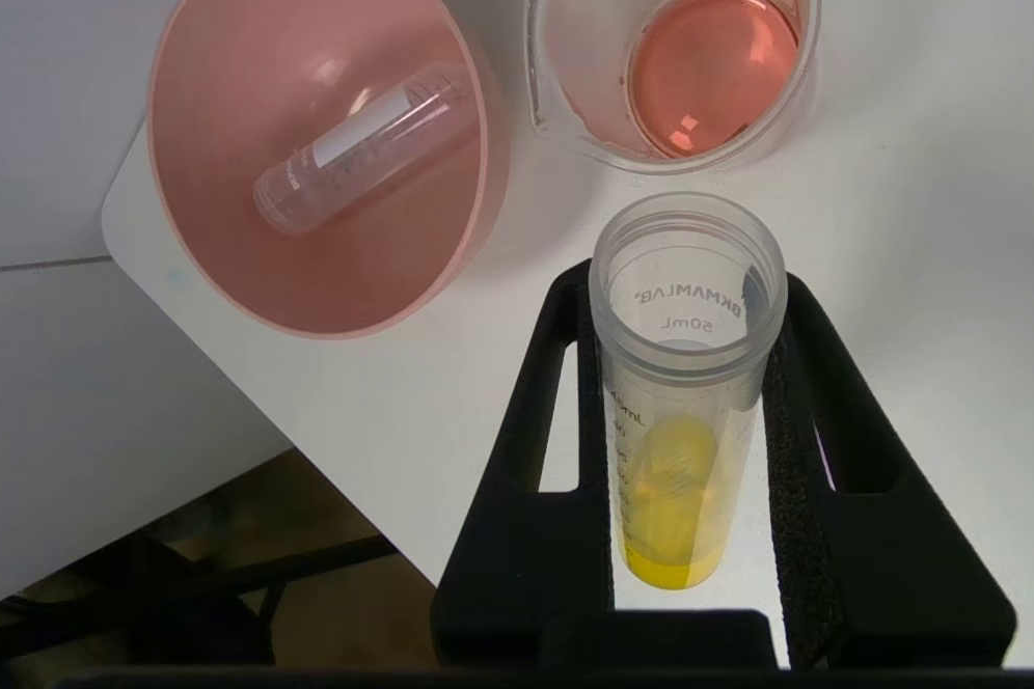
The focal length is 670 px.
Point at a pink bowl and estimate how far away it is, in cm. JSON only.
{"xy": [308, 21], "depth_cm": 27.8}
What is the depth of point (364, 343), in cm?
36.5
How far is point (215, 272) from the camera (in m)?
0.27
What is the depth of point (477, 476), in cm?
35.7
